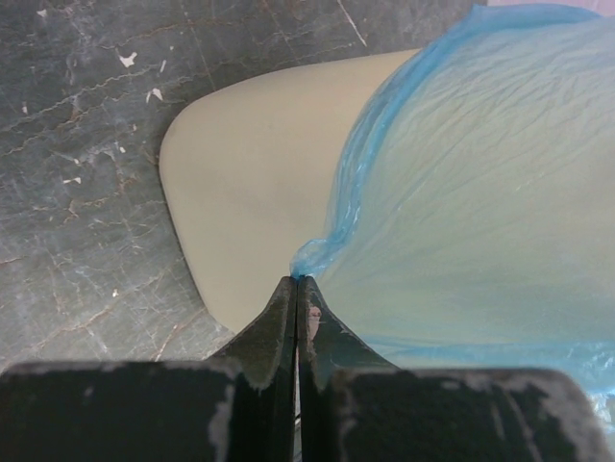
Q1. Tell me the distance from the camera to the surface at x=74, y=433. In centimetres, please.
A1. 2.9 centimetres

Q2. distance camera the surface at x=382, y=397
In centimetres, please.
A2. 3.1 centimetres

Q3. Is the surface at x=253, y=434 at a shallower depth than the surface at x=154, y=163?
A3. Yes

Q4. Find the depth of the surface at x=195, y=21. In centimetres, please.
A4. 26.7 centimetres

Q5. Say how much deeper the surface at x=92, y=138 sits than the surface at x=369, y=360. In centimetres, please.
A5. 15.6 centimetres

